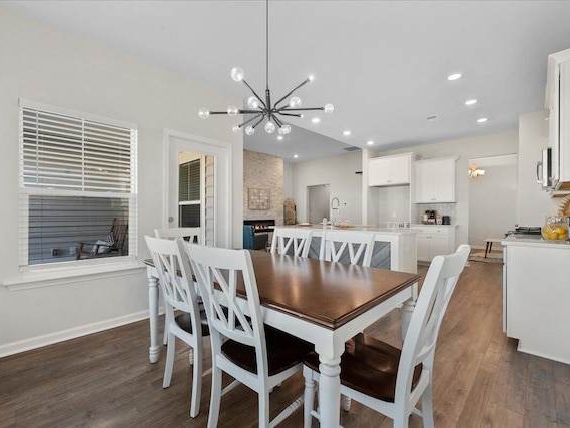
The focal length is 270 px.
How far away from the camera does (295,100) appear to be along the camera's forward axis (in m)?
2.05

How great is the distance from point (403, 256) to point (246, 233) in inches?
159

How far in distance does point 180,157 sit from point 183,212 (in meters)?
0.67

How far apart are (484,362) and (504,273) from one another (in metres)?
0.80

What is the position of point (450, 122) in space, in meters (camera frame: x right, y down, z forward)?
(2.86, -1.58, 4.75)

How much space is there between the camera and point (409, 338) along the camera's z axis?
39.0 inches

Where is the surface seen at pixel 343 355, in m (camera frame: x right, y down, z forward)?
(0.27, 0.66, 1.28)

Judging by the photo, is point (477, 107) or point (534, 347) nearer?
point (534, 347)

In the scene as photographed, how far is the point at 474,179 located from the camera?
8330 millimetres

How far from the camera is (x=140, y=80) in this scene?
9.34ft

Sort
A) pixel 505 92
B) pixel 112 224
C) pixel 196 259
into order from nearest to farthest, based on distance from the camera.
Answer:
pixel 196 259
pixel 112 224
pixel 505 92

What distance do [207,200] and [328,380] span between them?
3013mm

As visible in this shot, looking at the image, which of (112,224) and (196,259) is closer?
(196,259)

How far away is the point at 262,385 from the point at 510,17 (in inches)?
123

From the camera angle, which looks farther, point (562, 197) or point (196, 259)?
point (562, 197)

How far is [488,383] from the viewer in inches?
70.7

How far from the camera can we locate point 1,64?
6.84 feet

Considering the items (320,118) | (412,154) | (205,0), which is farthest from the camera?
(412,154)

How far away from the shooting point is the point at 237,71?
70.0 inches

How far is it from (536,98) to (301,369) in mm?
4758

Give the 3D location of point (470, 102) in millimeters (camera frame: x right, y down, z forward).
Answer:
(2607, -1567, 3869)

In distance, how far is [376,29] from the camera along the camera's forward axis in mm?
2336

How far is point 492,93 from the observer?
3589mm
